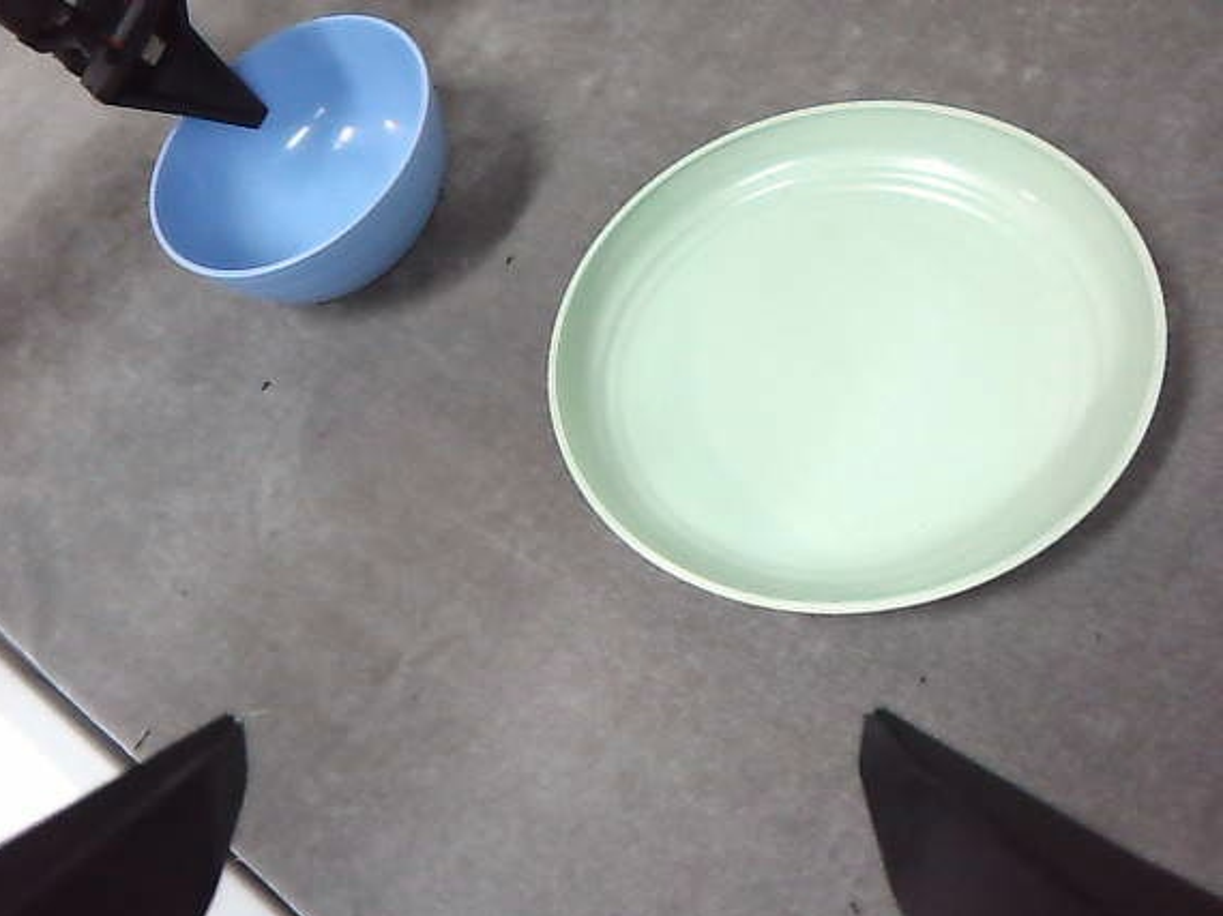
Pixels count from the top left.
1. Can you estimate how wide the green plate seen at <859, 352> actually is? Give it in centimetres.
Something like 20 cm.
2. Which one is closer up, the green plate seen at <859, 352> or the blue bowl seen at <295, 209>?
The green plate is the nearer one.
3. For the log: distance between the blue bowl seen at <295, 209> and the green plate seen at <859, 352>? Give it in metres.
Approximately 0.27 m.
